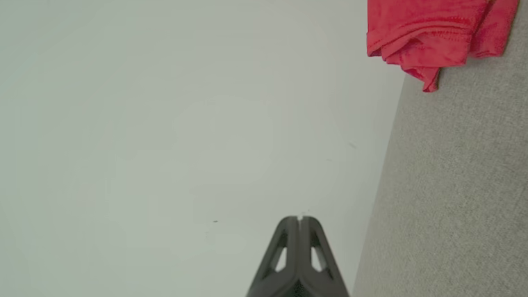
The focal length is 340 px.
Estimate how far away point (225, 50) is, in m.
0.369
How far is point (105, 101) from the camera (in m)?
0.395
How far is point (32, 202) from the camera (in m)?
0.458
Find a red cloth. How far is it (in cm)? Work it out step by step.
Position in the image: (435, 22)
Edge pixels: (367, 9), (515, 9)
Size in the image = 515 - 367 = 148 px
Real size ≈ 8.5 cm
Distance = focal length * real size / size in the image = 340 * 8.5 / 148 = 19.5 cm
